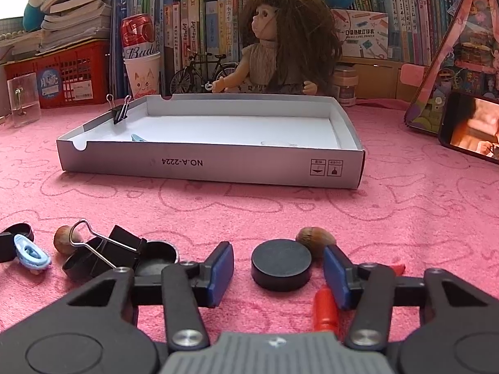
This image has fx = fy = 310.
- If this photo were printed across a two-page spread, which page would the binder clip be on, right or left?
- Left.
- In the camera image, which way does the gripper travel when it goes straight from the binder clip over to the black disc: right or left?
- Right.
